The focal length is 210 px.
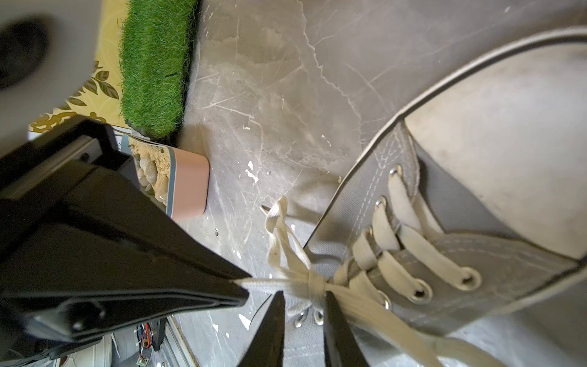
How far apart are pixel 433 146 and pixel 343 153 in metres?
0.07

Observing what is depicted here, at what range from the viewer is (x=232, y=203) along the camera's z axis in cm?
24.3

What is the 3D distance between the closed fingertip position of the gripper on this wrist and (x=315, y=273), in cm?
1.5

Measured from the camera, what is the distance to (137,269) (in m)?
0.08

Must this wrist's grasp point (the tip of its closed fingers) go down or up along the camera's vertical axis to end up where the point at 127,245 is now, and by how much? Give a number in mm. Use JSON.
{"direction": "up", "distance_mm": 27}

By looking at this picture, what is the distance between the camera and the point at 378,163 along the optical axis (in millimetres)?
109

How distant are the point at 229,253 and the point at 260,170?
0.11 metres

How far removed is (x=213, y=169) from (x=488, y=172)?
0.27 meters

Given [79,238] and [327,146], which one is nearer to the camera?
[79,238]

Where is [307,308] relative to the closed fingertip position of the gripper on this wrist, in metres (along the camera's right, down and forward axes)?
(0.004, 0.009, 0.011)

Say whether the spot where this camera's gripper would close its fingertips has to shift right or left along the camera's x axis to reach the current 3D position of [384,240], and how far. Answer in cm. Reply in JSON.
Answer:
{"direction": "right", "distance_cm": 3.7}

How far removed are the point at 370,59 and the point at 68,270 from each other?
17.9 centimetres

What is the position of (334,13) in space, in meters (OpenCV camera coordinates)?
(0.027, -0.123, 0.159)

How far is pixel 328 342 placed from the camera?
78mm

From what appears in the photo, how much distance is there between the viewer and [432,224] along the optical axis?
8.2 centimetres

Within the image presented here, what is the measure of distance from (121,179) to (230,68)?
0.20 metres

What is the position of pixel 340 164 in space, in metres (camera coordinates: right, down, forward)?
(0.031, -0.014, 0.155)

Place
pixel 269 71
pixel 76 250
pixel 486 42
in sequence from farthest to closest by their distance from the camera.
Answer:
pixel 269 71 > pixel 486 42 > pixel 76 250

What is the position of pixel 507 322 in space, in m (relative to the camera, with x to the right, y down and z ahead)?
(0.100, 0.062, 0.098)

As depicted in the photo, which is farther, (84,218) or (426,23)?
(426,23)

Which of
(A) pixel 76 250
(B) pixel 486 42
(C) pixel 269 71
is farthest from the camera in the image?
(C) pixel 269 71

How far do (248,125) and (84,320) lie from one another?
0.597 ft

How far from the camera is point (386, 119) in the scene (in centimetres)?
13.5

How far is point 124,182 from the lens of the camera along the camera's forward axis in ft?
0.30

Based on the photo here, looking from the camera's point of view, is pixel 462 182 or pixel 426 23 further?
pixel 426 23

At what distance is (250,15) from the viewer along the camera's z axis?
224 mm

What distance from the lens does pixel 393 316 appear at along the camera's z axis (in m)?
0.08
